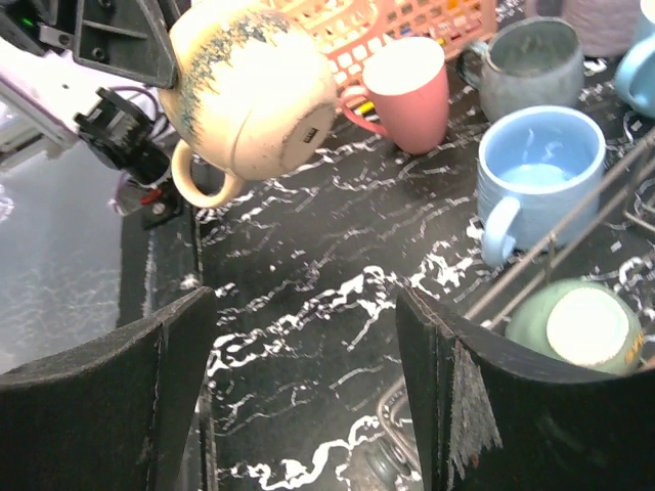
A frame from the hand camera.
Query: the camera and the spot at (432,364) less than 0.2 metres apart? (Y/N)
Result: Y
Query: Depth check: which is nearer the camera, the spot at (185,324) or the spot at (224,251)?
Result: the spot at (185,324)
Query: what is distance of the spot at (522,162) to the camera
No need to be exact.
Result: 0.38 metres
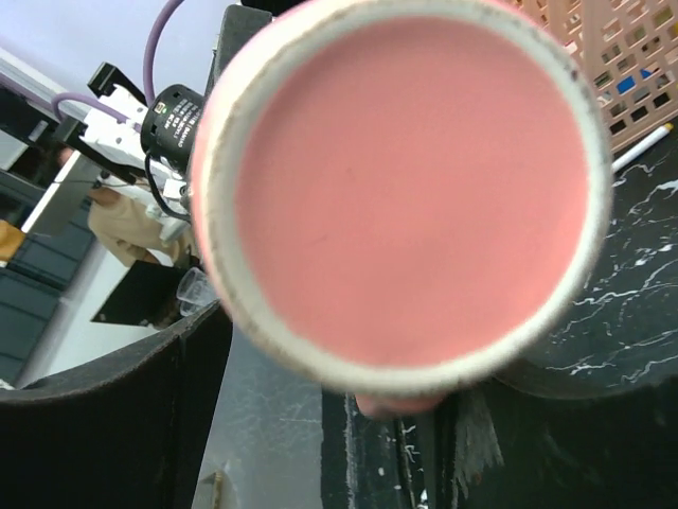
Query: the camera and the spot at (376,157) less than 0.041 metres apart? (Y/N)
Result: N
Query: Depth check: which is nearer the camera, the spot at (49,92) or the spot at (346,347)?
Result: the spot at (346,347)
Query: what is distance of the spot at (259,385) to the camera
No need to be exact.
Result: 0.72 metres
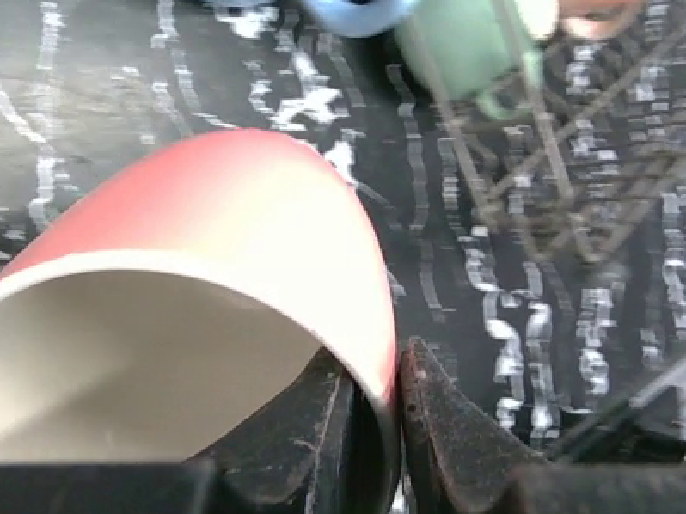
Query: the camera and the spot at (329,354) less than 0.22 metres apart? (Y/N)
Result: Y
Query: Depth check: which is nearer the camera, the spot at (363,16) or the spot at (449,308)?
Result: the spot at (363,16)
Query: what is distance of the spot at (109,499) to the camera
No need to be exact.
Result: 0.03 metres
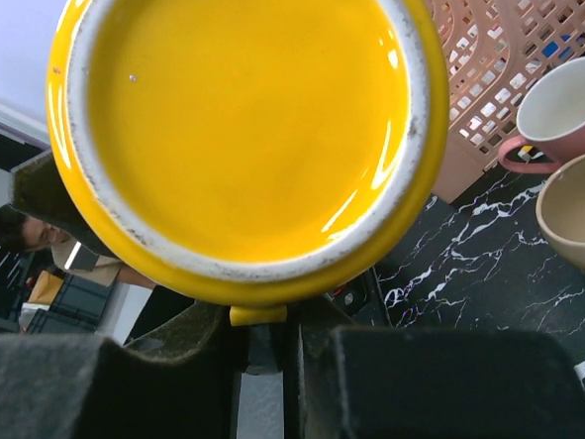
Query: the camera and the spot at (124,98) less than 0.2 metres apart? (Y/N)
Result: Y
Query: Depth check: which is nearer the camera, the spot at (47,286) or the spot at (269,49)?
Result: the spot at (269,49)
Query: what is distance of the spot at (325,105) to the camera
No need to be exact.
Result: 0.08 metres
